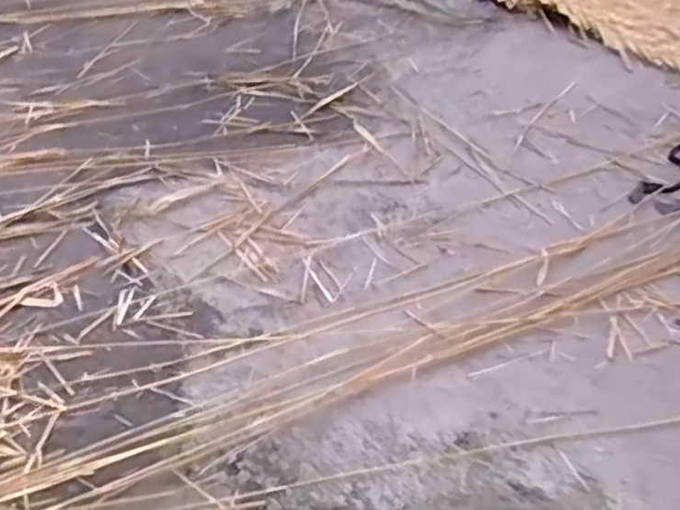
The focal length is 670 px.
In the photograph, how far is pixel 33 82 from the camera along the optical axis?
184.6 centimetres

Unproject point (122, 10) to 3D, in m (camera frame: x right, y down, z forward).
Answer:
(-0.684, -0.771, 2.113)

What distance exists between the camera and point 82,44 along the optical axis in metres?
1.988

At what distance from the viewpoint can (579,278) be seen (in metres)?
1.348

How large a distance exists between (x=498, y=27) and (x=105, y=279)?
4.225 ft

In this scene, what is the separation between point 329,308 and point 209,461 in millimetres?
388

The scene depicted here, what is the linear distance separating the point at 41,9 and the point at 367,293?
5.014 feet

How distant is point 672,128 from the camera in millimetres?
1678

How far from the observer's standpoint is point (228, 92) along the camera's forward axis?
1837 mm

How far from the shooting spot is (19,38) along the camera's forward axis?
198.7cm

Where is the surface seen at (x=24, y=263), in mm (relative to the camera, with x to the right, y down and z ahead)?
(-643, 18, 1370)

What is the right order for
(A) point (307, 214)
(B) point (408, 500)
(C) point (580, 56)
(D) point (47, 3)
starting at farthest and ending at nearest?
1. (D) point (47, 3)
2. (C) point (580, 56)
3. (A) point (307, 214)
4. (B) point (408, 500)

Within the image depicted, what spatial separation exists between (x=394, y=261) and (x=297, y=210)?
271 mm

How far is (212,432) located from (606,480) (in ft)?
2.072

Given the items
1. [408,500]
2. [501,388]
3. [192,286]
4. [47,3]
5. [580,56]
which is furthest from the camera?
[47,3]

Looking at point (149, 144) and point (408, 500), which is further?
point (149, 144)

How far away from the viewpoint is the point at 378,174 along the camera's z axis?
1.601 metres

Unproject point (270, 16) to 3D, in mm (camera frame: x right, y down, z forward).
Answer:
(-222, -758, 2124)

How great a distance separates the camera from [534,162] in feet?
5.279

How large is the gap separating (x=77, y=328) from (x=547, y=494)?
2.885 ft

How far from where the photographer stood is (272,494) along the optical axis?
3.311 feet

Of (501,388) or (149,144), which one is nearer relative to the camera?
(501,388)

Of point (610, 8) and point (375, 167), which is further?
point (610, 8)
